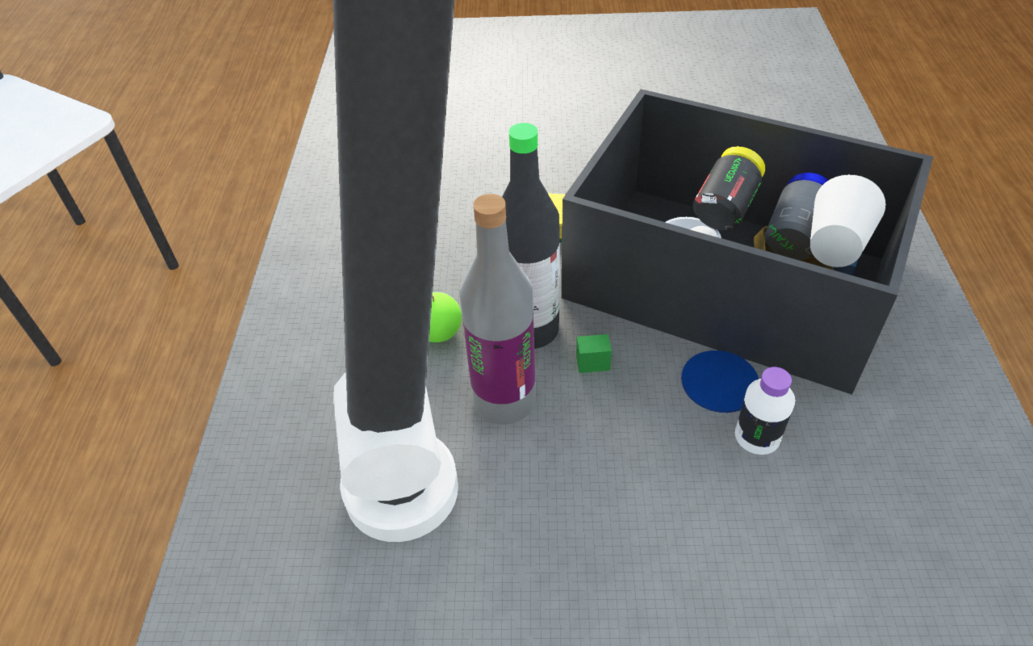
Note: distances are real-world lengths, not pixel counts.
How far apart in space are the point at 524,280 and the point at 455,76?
77.5cm

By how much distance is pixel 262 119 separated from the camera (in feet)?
8.558

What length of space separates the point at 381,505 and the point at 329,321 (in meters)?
0.315

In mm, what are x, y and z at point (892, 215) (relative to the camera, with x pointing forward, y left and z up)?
(1047, -492, 141)

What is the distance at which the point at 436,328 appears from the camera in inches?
38.97

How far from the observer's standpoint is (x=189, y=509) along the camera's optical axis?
0.879 metres

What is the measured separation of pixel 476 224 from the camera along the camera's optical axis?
754 mm

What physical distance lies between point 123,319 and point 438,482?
149.8cm

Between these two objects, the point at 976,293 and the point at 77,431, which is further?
the point at 976,293

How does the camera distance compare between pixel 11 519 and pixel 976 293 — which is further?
pixel 976 293

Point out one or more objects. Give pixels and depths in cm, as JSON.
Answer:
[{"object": "cup", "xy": [845, 219], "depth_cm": 87.8}]

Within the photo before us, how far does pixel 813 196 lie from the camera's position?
3.253 ft

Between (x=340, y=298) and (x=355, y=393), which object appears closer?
(x=355, y=393)

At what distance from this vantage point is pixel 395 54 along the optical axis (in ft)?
1.554

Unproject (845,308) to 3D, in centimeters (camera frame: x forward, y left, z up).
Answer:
(86.9, -35.7, 1.5)

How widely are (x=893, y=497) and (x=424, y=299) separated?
56.4 centimetres

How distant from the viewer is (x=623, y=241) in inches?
37.45

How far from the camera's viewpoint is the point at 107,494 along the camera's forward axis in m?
1.685
